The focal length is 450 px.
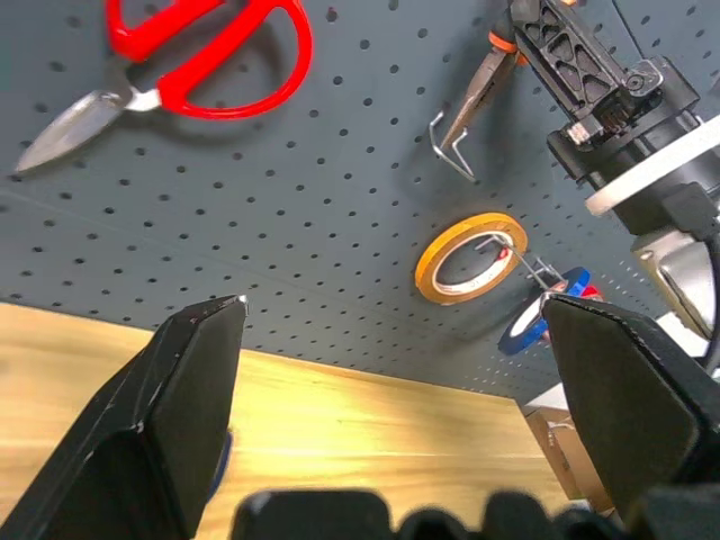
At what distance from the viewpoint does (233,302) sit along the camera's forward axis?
0.099 metres

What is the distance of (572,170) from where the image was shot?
21.2 centimetres

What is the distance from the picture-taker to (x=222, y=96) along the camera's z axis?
0.777 feet

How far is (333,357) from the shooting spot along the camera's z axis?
1.507ft

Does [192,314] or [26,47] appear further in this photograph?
[26,47]

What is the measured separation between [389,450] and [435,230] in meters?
0.230

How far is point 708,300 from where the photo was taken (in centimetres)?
19.8

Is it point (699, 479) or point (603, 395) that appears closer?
point (699, 479)

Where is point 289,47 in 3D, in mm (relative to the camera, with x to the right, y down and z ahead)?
(-36, -118, 230)

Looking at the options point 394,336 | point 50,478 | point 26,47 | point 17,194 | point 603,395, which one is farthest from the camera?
point 394,336

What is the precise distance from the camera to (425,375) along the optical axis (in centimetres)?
54.2

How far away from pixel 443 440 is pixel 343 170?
1.150 ft

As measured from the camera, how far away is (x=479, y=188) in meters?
0.343

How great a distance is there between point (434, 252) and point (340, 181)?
11.2 centimetres

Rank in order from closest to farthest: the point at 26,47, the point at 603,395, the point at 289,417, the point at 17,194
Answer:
the point at 603,395
the point at 26,47
the point at 17,194
the point at 289,417

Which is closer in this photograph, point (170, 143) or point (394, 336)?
point (170, 143)

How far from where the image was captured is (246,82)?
0.774 feet

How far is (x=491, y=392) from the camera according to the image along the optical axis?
63.7 cm

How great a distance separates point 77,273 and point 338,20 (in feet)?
0.771

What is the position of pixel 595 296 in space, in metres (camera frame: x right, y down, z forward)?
(0.267, 0.026, 0.494)

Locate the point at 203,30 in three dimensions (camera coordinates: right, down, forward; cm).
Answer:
(-7.2, -11.3, 20.3)

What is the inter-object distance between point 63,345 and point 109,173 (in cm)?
13.7

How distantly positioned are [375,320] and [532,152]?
0.676ft
